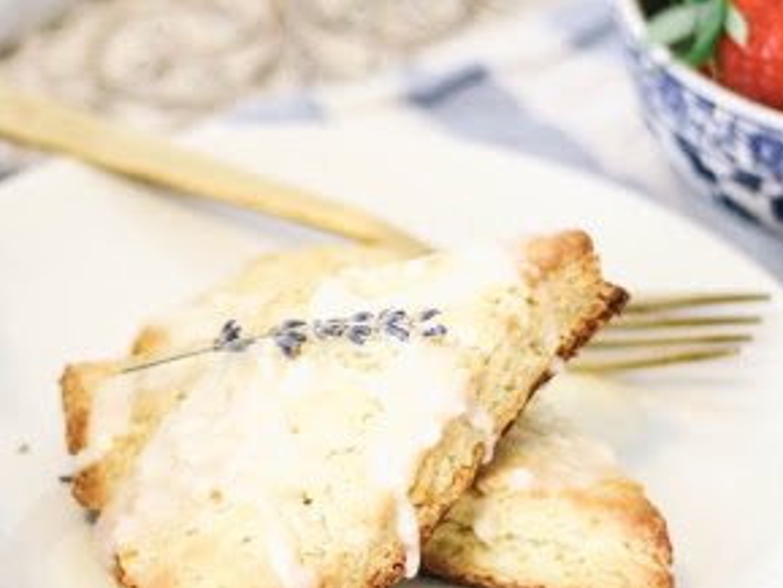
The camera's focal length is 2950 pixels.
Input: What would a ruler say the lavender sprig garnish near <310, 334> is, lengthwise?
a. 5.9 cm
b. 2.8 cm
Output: a.
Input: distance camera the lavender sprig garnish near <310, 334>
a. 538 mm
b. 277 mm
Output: a.
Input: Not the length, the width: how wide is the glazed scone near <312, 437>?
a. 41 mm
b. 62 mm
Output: b.
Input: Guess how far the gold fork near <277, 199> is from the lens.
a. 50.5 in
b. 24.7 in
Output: b.
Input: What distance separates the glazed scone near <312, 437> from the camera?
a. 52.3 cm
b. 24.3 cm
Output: a.
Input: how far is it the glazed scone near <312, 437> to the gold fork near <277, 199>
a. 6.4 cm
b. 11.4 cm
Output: b.
